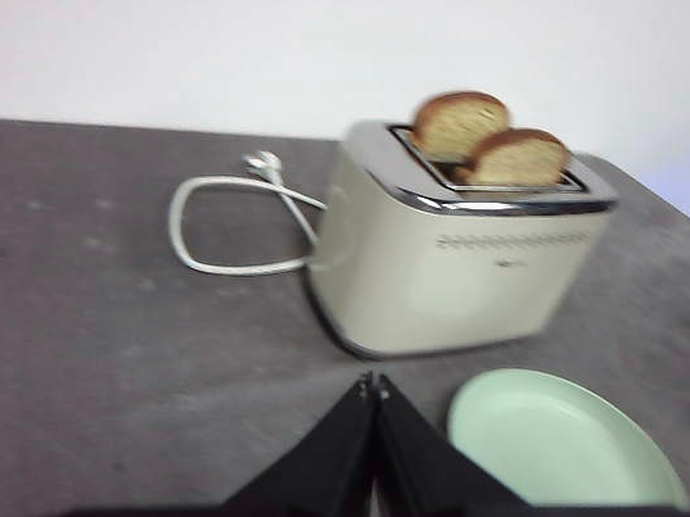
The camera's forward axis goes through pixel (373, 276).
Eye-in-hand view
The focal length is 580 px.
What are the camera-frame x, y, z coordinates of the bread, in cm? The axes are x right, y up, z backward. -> (11.3, 9.4, -46.8)
